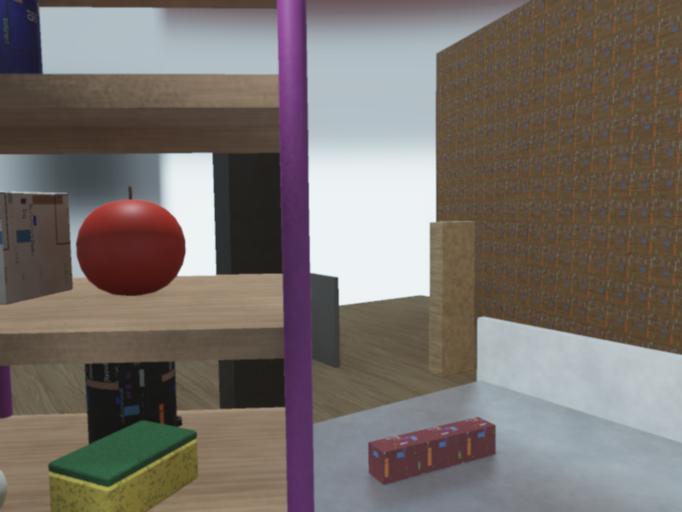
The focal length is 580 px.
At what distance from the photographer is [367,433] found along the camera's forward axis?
3.071 feet

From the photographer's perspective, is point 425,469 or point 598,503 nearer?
point 598,503

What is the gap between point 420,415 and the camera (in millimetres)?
1013

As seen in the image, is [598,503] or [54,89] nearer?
[54,89]

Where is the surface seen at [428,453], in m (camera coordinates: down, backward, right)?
(0.269, -0.792, 0.119)

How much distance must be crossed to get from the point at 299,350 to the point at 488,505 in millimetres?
503

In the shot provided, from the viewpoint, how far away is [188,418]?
57.3 cm

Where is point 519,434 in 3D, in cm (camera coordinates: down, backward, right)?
(28.4, -92.2, 28.4)

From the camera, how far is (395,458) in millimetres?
766

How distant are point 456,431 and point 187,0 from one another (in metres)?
0.64

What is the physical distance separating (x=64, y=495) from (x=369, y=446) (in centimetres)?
47.2

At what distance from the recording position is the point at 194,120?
361 millimetres

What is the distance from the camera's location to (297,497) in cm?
32.8

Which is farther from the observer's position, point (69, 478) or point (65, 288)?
point (65, 288)

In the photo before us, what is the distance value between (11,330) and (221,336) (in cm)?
11.8

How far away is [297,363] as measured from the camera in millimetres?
321

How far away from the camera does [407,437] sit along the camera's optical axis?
804 mm
